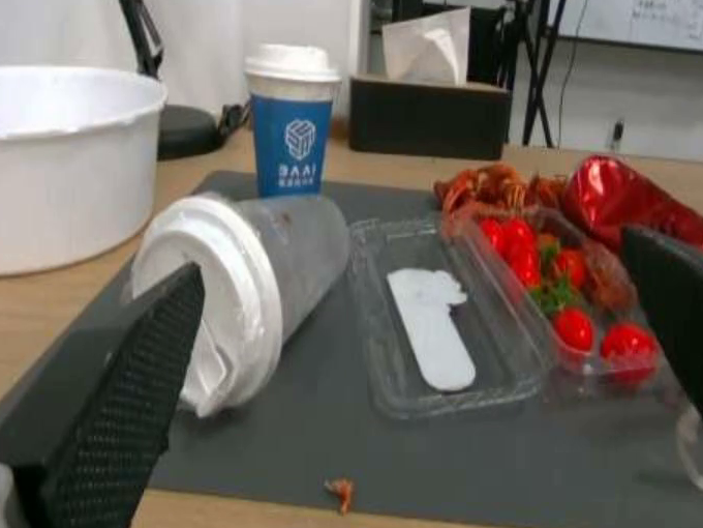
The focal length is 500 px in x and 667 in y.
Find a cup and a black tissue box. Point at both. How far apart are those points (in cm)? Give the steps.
Cup: at (293, 81), depth ≈ 42.2 cm
Black tissue box: at (440, 120), depth ≈ 71.5 cm
Offset in the image plane ≈ 16.8 cm
Depth offset = 71.5 - 42.2 = 29.3 cm
Distance = √(offset in the image plane² + depth offset²) = √(16.8² + 29.3²) = 33.8 cm
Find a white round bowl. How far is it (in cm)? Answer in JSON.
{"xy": [10, 169], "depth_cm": 34.9}
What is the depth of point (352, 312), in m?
0.375
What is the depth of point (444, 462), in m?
0.262
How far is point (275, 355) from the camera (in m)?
0.262
